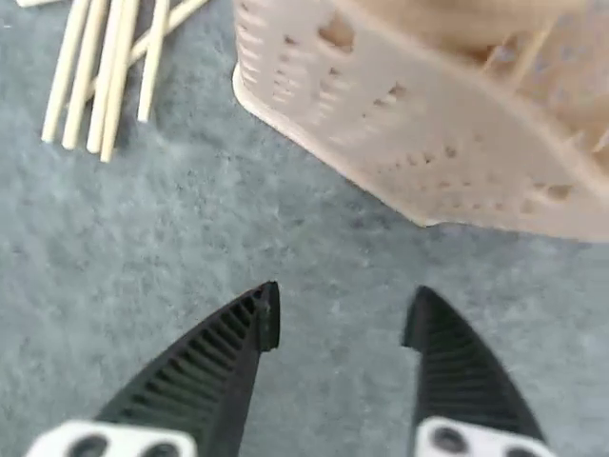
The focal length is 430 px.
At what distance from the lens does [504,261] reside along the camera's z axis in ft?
0.83

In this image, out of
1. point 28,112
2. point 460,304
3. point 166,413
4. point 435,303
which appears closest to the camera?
point 166,413

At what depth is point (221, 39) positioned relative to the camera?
8.89 inches

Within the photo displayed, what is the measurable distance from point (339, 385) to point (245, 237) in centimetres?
9.7

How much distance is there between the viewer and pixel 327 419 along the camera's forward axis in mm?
239

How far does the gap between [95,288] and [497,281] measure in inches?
8.69

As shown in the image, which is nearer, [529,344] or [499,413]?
[499,413]

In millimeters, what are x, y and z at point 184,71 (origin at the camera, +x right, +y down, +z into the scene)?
(-67, -82, 223)

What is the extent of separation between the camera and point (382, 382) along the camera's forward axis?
0.24m

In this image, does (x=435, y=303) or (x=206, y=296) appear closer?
(x=435, y=303)

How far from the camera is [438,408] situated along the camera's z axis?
8.6 cm

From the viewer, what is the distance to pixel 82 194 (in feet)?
0.71

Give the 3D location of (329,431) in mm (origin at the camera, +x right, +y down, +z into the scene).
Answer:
(9, 112, 239)

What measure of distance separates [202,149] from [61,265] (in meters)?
0.09

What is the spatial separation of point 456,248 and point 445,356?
157 millimetres

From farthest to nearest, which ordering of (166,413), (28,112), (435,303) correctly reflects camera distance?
(28,112) → (435,303) → (166,413)

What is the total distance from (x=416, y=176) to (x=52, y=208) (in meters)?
0.18

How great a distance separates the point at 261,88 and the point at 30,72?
119 millimetres

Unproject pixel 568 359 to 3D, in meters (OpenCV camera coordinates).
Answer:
(0.154, 0.079, 0.260)

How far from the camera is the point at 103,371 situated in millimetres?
221

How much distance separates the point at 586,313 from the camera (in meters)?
0.26

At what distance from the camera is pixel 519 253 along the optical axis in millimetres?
254

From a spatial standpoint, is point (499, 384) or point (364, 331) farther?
point (364, 331)
